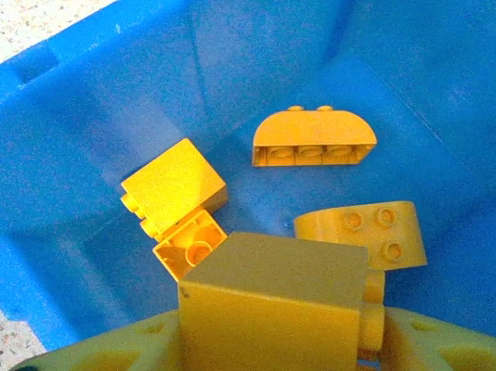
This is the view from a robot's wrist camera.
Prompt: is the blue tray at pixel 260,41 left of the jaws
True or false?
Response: true

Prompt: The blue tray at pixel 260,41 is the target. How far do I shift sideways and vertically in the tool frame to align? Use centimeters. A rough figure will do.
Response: left by 1 centimeter, up by 6 centimeters

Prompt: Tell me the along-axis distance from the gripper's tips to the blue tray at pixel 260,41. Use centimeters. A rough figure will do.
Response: 11 centimeters

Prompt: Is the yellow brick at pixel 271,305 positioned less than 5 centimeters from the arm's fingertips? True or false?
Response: true

